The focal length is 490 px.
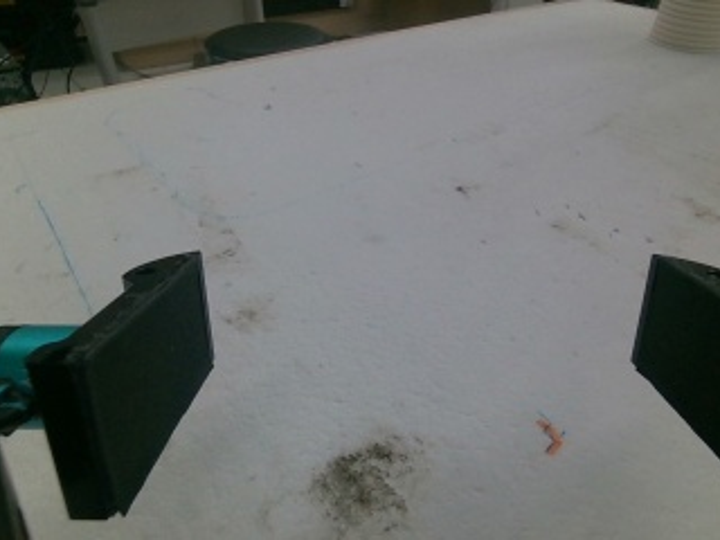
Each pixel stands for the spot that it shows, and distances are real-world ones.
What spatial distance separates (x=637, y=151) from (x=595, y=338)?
16.6 cm

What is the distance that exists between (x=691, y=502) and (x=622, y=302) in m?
0.076

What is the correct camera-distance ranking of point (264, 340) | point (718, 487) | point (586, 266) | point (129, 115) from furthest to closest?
point (129, 115) > point (586, 266) > point (264, 340) > point (718, 487)

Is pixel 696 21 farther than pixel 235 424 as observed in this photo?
Yes

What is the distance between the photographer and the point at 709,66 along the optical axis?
408mm

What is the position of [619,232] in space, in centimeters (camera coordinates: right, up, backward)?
(11.8, 1.7, -21.6)

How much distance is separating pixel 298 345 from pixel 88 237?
116 millimetres

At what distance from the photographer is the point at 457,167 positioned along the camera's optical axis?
26.3cm

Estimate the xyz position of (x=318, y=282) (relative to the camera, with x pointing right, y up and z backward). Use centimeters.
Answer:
(-1.6, -0.5, -19.2)

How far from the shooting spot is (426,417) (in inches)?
5.69

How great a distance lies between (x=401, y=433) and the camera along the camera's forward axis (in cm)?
14.1

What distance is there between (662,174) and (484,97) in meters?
0.133

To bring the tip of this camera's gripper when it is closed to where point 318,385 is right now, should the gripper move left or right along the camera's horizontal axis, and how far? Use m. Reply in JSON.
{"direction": "left", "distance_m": 0.027}

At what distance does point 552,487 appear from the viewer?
12.7 centimetres

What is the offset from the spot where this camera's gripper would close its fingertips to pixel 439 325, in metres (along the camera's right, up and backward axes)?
(0.015, -0.012, -0.060)

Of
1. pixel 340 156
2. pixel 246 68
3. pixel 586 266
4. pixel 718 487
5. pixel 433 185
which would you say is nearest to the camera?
pixel 718 487

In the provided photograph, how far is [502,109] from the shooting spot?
0.328 meters

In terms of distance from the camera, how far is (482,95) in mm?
348

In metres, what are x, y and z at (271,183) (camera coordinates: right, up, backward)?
(-0.045, 0.044, -0.251)

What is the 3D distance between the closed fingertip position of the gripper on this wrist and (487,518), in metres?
0.059

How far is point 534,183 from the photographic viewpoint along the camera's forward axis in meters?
0.250

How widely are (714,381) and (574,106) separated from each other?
298mm

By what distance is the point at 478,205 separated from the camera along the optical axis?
0.234m

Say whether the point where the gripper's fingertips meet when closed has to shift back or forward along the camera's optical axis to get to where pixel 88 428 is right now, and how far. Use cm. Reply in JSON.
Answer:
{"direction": "back", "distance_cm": 5.1}

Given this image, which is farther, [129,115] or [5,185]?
[129,115]

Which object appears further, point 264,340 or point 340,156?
point 340,156

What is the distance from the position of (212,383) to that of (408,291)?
7.8 cm
